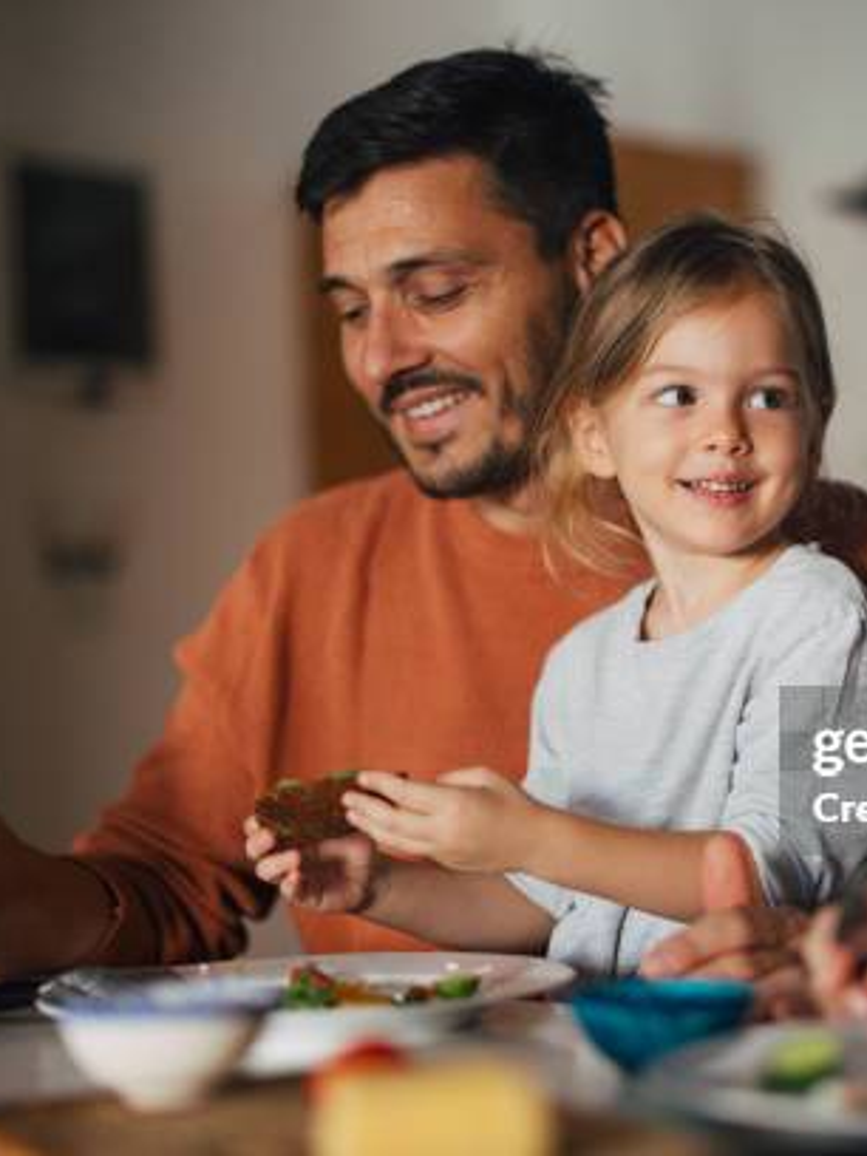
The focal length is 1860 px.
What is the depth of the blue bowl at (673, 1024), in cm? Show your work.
Edges: (569, 1001), (754, 1001)
Physical span ≈ 8.6 cm
Apparent span = 754 - 569 = 185 px
Depth = focal length × physical span / apparent span = 1860 × 8.6 / 185 = 86.5 cm
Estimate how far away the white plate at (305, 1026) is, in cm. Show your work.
Edges: (35, 1010), (571, 979)
Physical span ≈ 31.4 cm
Apparent span = √((571 - 35)² + (1010 - 979)²) = 537 px
Depth = focal length × physical span / apparent span = 1860 × 31.4 / 537 = 108.8 cm
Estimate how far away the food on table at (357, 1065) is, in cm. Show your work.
Edges: (307, 1085), (405, 1050)
Physical span ≈ 4.2 cm
Apparent span = √((405 - 307)² + (1085 - 1050)²) = 104 px
Depth = focal length × physical span / apparent span = 1860 × 4.2 / 104 = 75.1 cm
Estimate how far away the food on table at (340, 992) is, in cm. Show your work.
Edges: (283, 986), (479, 986)
Physical span ≈ 11.8 cm
Apparent span = 479 - 283 = 196 px
Depth = focal length × physical span / apparent span = 1860 × 11.8 / 196 = 112.0 cm
